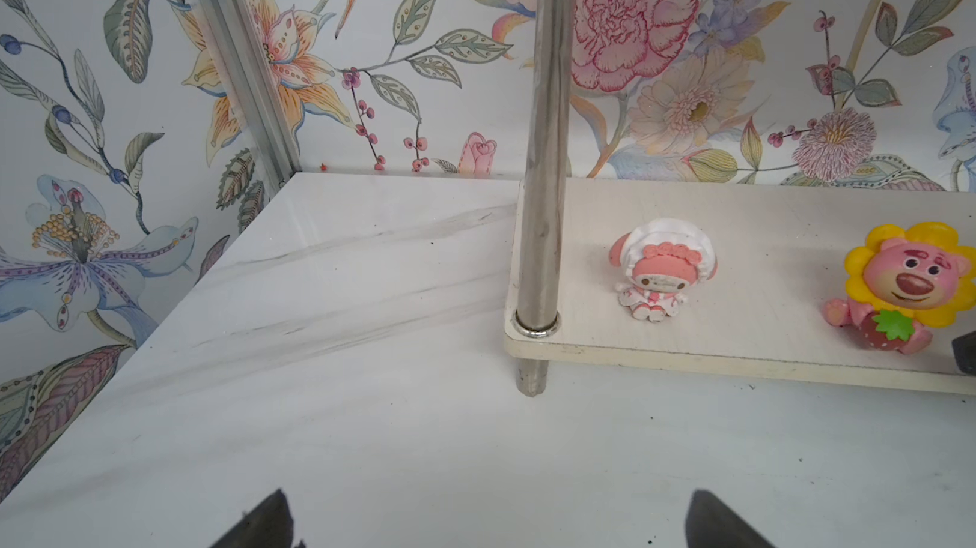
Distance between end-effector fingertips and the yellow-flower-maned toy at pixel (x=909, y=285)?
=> About 26.1 cm straight-line.
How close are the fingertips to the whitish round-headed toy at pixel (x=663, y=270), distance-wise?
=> Distance is 17.4 cm.
